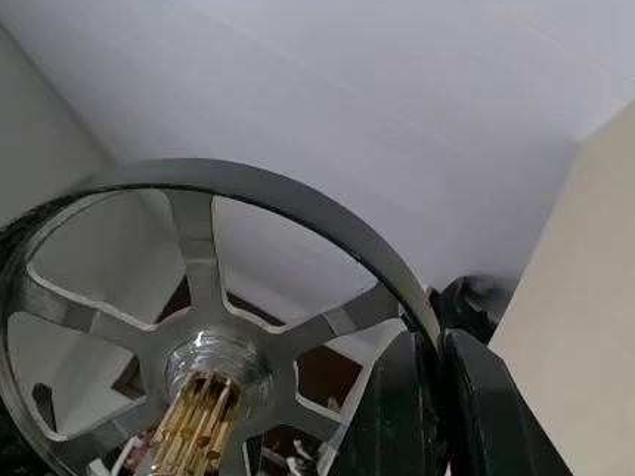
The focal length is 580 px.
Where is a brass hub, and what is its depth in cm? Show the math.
Pixel: (206, 377)
Edge pixels: (159, 426), (222, 452)
Size in pixels = √((222 − 159)² + (452 − 426)²) = 68 px
Physical size ≈ 1.1 cm
Distance = focal length × physical size ÷ size in pixels = 580 × 1.1 ÷ 68 = 9.4 cm
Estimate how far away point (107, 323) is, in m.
0.107
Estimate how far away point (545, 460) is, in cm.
6.8
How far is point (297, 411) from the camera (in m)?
0.112
